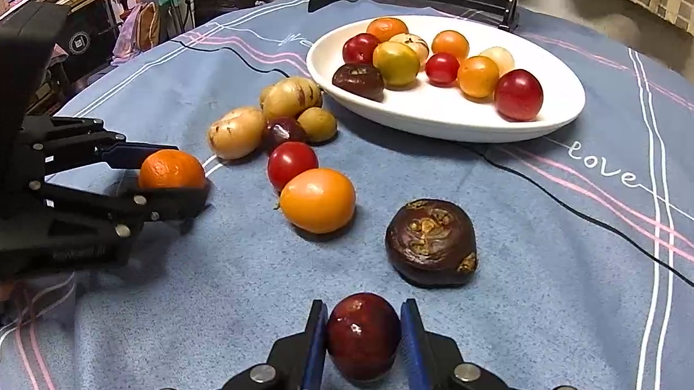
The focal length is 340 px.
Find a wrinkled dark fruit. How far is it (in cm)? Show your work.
Location: (430, 242)
Opposite edges: (385, 243), (476, 243)
Size in the image = 476 − 385 = 91 px
Physical size ≈ 4.3 cm
Distance from the camera = focal length × physical size / size in the image = 340 × 4.3 / 91 = 16.1 cm
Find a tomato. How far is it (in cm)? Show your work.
Location: (292, 163)
Opposite edges: (267, 176), (311, 147)
Size in the image = √((311 − 267)² + (176 − 147)²) = 53 px
Physical size ≈ 3.1 cm
Distance from the camera = focal length × physical size / size in the image = 340 × 3.1 / 53 = 19.9 cm
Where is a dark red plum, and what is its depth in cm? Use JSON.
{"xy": [363, 337], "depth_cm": 10.5}
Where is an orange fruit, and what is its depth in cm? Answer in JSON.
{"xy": [317, 201], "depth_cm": 16.3}
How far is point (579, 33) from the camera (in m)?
0.428
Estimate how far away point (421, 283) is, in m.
0.152
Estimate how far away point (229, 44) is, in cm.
37.5
